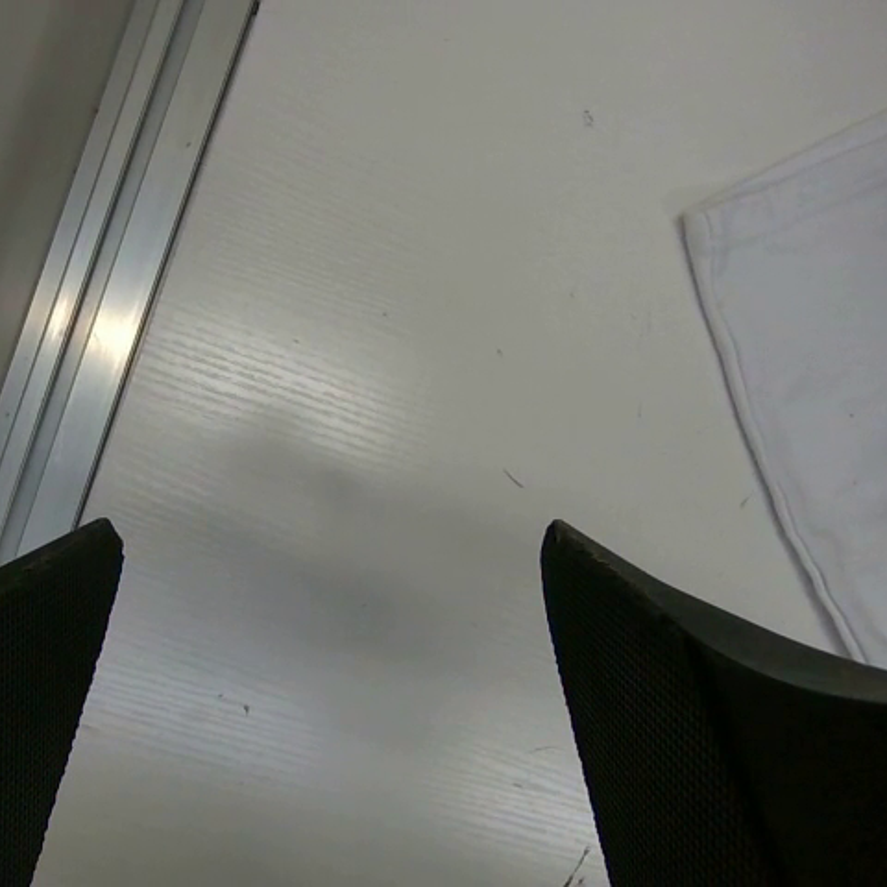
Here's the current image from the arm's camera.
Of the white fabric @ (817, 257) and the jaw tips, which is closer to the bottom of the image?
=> The jaw tips
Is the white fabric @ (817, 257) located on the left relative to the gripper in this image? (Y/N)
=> N
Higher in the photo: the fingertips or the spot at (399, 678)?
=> The fingertips
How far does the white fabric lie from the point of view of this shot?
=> About 344 millimeters
